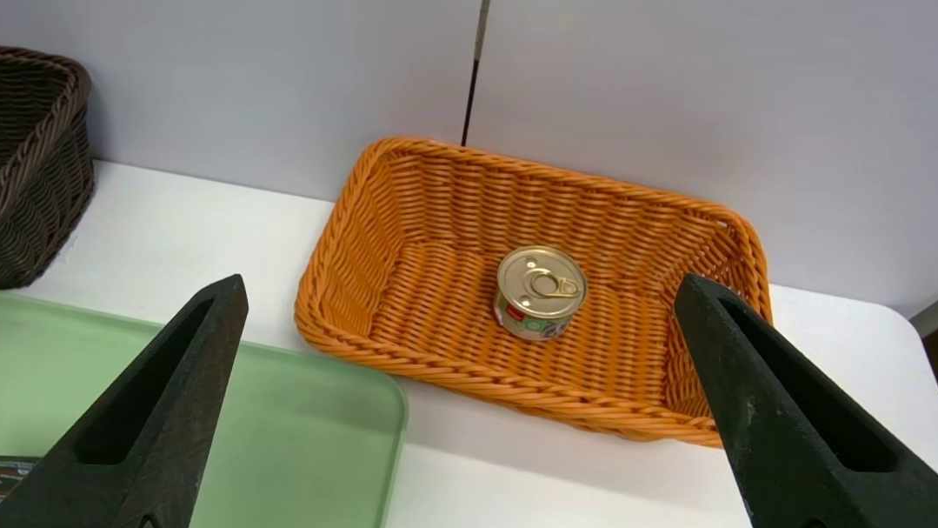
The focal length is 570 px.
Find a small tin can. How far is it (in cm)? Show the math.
Location: (542, 284)
Endpoints: (534, 339), (546, 246)
Apparent size = √((546 - 534)² + (339 - 246)²) = 94 px
Physical size ≈ 7.4 cm
Depth = focal length × physical size / apparent size = 570 × 7.4 / 94 = 44.9 cm
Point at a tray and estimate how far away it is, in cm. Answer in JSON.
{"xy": [6, 359], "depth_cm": 40.8}
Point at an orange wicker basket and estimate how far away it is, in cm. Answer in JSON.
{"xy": [442, 205], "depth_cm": 46.2}
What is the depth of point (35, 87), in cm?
45.6
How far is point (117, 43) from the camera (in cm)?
43.0
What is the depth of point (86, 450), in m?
0.076
